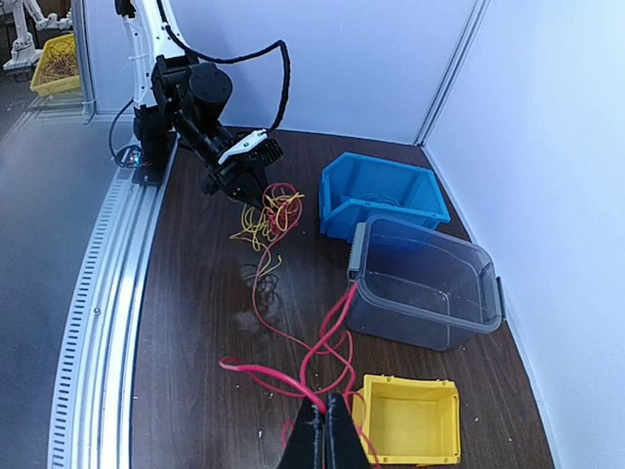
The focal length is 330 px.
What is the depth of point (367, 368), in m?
0.494
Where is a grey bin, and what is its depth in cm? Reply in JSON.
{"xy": [428, 283], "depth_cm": 61.7}
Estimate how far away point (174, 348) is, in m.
0.446
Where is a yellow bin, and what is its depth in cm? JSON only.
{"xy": [408, 417], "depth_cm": 44.7}
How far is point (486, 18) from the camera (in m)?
0.681
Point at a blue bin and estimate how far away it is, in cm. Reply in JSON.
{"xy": [361, 186], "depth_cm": 72.4}
